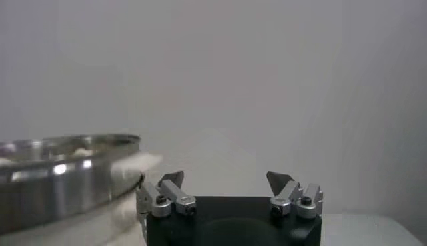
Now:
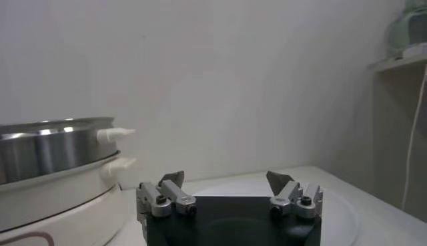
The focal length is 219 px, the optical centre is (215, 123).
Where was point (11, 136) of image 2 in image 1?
[21, 175]
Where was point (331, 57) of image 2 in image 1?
out of view
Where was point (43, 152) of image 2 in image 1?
[55, 194]
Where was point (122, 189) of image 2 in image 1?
hidden
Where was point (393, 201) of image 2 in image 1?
out of view
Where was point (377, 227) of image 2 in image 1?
out of view
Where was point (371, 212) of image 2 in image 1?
out of view
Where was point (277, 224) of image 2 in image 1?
on the gripper
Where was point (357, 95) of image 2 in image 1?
out of view
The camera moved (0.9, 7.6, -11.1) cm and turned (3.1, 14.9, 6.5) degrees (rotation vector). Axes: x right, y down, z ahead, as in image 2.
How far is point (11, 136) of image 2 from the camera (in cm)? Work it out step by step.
Match in image 1: (21, 175)
Lens distortion: small
Corrected for the turn = (21, 175) rotated by (-3.1, -14.9, -6.5) degrees = (-110, 243)
Parallax in x = -110 − 11 = -121 px
Pixels from centre = -110 − 215 = -325 px
Depth = (focal length × move right − pixels from centre × move ahead) ÷ parallax = (219 × 0.9 − (-325) × (-11.1)) ÷ (-121) = (197.1 − 3607.5) ÷ (-121) = -3410.4 ÷ (-121) = 28.2 cm
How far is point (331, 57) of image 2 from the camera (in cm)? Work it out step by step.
Match in image 1: out of view, so can't triangulate
Depth ≈ 68.9 cm
